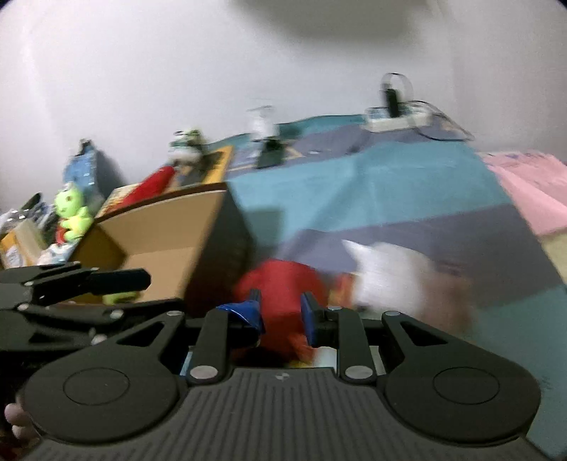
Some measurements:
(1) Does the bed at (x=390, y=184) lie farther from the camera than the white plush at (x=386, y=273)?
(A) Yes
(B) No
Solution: (A) Yes
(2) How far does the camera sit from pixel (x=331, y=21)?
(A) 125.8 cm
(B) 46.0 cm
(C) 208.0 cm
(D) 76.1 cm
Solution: (B) 46.0 cm
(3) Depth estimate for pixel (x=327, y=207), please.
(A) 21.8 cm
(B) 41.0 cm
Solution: (B) 41.0 cm
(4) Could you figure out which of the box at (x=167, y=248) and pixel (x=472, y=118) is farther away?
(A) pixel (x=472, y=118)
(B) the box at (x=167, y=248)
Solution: (A) pixel (x=472, y=118)
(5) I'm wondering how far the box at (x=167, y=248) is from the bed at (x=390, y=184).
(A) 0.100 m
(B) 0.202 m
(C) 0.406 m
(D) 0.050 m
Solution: (C) 0.406 m
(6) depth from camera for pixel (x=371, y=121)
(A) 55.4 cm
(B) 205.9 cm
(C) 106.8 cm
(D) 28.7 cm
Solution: (A) 55.4 cm
